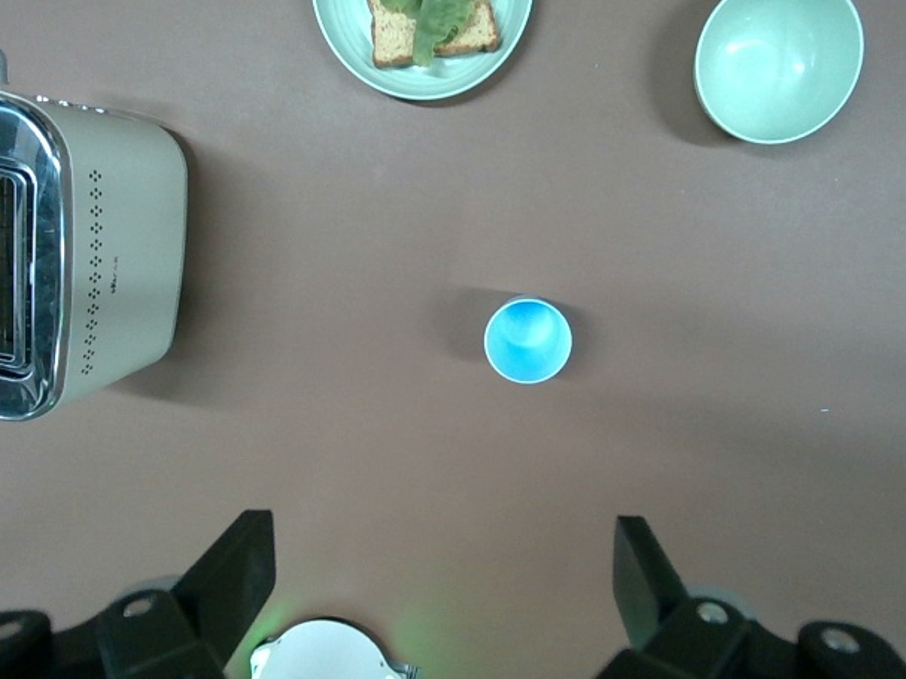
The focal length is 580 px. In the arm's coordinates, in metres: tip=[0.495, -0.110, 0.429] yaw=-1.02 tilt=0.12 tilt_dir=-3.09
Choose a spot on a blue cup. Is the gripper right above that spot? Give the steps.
Blue cup: at (528, 337)
Where the gripper would land: (495, 307)
Gap right in the image: about 0.033 m
Gap up in the image: about -0.030 m
Image right, in the arm's axes = (cos(yaw), sin(yaw)) = (cos(-1.02), sin(-1.02)) = (0.523, -0.852)
Image up, in the arm's axes = (-sin(yaw), cos(yaw)) = (0.852, 0.523)
Move = gap right * image right + gap up * image up = 0.033 * (0.523, -0.852) + (-0.030) * (0.852, 0.523) = (-0.008, -0.044) m
Goal = tip + move = (0.495, -0.110) + (-0.008, -0.044) = (0.487, -0.154) m
Distance to move = sqrt((-0.008)^2 + (-0.044)^2) = 0.045 m
Lined up (within 0.02 m)? 0.045 >= 0.02, so no
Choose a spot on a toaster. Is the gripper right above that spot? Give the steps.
Toaster: at (91, 176)
Where the gripper would land: (495, 307)
Gap right in the image: about -0.299 m
Gap up in the image: about 0.128 m
Image right, in the arm's axes = (cos(yaw), sin(yaw)) = (cos(-1.02), sin(-1.02)) = (0.523, -0.852)
Image up, in the arm's axes = (-sin(yaw), cos(yaw)) = (0.852, 0.523)
Move = gap right * image right + gap up * image up = -0.299 * (0.523, -0.852) + 0.128 * (0.852, 0.523) = (-0.047, 0.322) m
Goal = tip + move = (0.495, -0.110) + (-0.047, 0.322) = (0.448, 0.212) m
Distance to move = sqrt((-0.047)^2 + 0.322^2) = 0.325 m
Lined up (within 0.02 m)? 0.325 >= 0.02, so no
